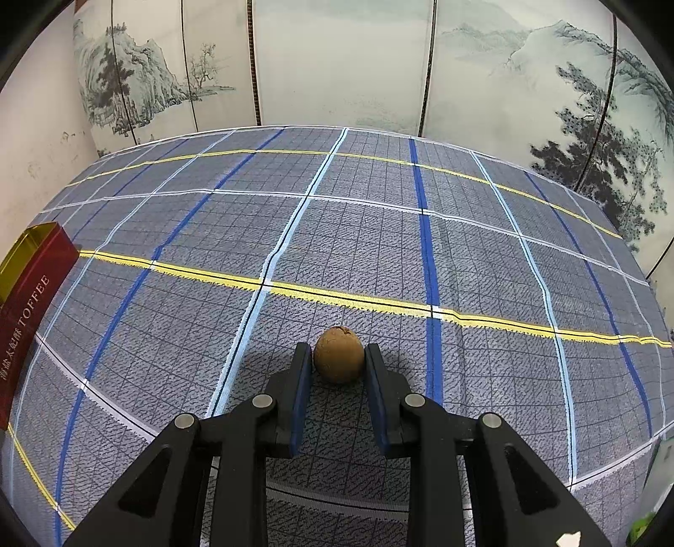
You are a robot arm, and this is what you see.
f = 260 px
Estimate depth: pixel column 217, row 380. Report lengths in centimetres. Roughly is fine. about 12 centimetres
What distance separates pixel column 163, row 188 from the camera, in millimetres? about 255 millimetres
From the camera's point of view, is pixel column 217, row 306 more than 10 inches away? no
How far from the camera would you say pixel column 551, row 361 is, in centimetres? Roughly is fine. about 12 centimetres
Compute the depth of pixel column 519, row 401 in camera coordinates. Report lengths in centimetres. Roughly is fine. about 11 centimetres
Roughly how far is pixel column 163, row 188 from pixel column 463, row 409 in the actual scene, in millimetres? about 364 millimetres
